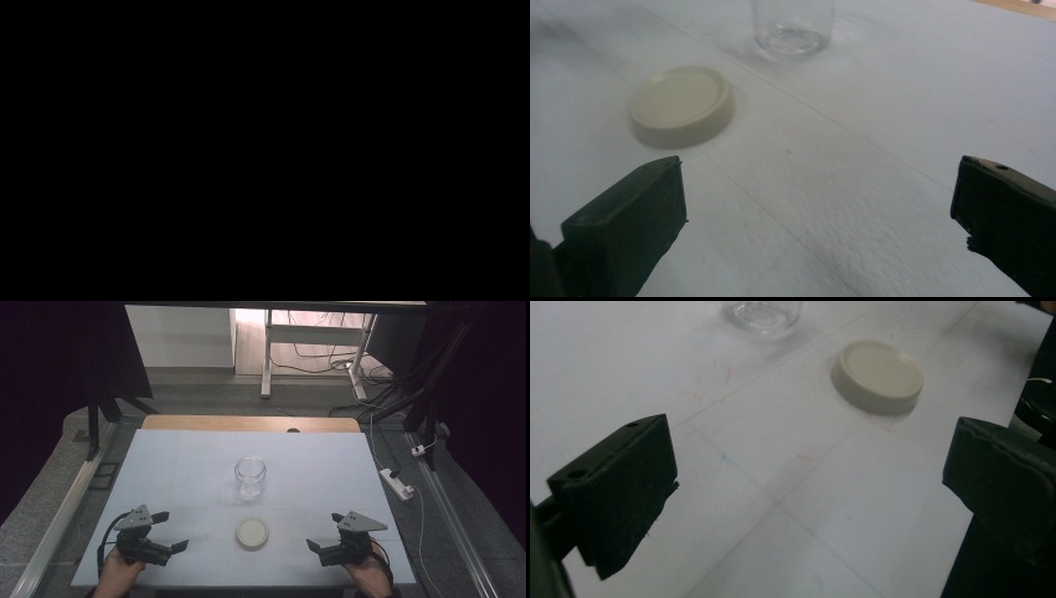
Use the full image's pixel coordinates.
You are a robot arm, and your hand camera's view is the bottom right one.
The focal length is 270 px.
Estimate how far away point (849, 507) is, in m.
0.18
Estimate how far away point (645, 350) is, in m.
0.23
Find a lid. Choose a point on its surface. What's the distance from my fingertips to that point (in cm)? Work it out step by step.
Where the fingertips would meet: pixel (805, 438), depth ≈ 10.8 cm
Lid: pixel (878, 377), depth ≈ 24.0 cm
Ahead = object depth - fingertip depth = 24.0 - 10.8 = 13.2 cm
Right of the fingertips ≈ 7.1 cm
Down from the fingertips ≈ -6.1 cm
Straight-line distance = sqrt(ahead^2 + right^2 + down^2) = sqrt(13.2^2 + 7.1^2 + (-6.1)^2) = 16.2 cm
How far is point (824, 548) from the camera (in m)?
0.16
